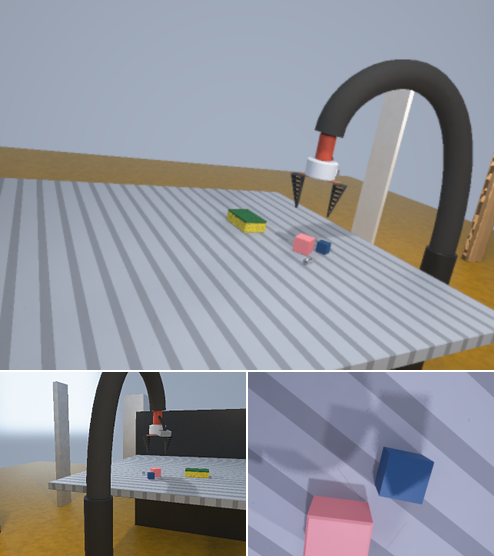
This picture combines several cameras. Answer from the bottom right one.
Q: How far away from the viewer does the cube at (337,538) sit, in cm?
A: Approximately 16.5 centimetres.
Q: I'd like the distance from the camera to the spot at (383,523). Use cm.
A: Approximately 21.0 centimetres.
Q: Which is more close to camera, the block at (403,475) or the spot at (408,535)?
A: The block at (403,475).
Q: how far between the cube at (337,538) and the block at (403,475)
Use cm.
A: Approximately 5.7 centimetres.
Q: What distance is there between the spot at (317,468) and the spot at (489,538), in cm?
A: Approximately 14.5 centimetres.
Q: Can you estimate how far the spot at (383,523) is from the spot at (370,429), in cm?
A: Approximately 7.4 centimetres.
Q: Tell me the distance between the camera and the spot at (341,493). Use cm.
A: Approximately 20.2 centimetres.
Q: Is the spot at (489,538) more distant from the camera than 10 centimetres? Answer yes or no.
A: Yes.
